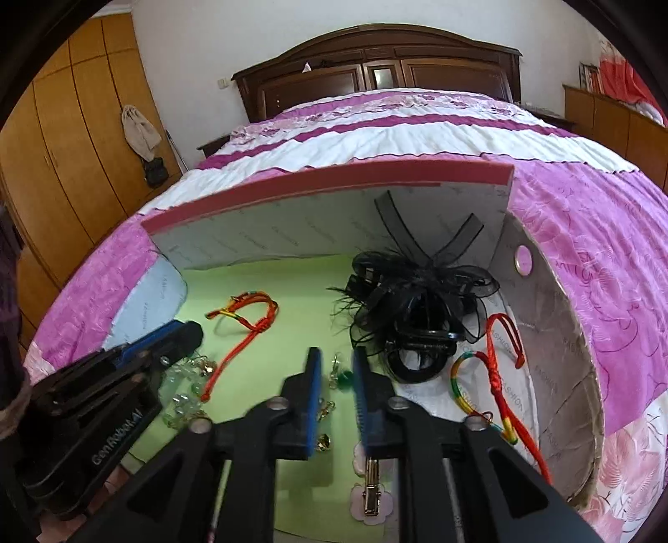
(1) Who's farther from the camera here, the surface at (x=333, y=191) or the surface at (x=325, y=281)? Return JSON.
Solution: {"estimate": "surface at (x=325, y=281)"}
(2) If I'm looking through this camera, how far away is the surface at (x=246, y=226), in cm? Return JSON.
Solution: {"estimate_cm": 16.3}
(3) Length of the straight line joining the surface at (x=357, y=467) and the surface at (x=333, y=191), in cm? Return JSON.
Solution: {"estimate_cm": 14.0}
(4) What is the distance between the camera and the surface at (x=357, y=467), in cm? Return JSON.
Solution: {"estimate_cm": 9.7}
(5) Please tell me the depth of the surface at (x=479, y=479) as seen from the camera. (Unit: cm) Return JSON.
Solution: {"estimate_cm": 4.3}
